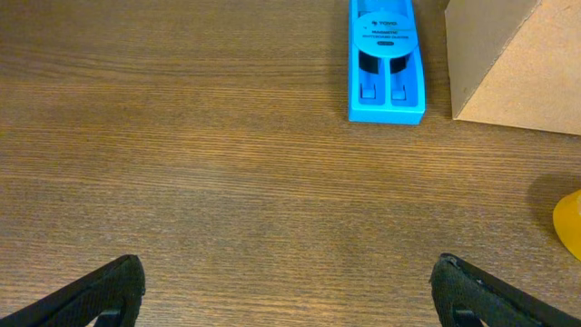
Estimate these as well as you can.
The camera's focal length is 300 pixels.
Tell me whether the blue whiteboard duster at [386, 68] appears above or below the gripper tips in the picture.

In the picture, the blue whiteboard duster at [386, 68] is above the gripper tips.

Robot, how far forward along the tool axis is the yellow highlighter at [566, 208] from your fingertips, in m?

About 0.076 m.

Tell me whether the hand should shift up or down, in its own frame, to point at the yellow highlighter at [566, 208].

In the gripper's own frame, the vertical direction toward the yellow highlighter at [566, 208] is down.

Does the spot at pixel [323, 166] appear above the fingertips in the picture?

Yep.

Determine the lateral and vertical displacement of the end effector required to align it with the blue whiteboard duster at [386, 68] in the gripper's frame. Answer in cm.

It's 7.2 cm to the right and 3.9 cm up in the gripper's frame.

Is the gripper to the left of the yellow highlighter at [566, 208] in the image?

Yep

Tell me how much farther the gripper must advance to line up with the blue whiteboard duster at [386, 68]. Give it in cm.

16.1 cm or so.

